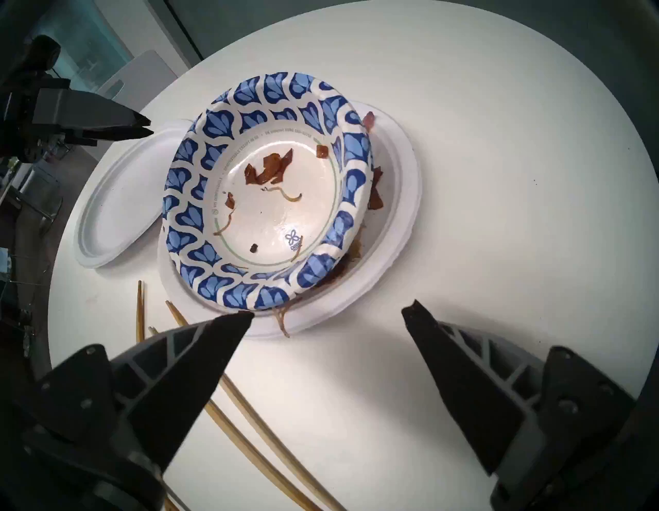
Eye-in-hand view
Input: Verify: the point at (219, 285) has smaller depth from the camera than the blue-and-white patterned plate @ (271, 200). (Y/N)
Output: Y
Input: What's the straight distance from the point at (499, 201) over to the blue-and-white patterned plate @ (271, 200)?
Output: I'd say 18.6cm.
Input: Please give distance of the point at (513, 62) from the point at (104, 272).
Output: ~58.6cm
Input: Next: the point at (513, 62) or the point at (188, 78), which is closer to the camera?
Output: That's the point at (513, 62).
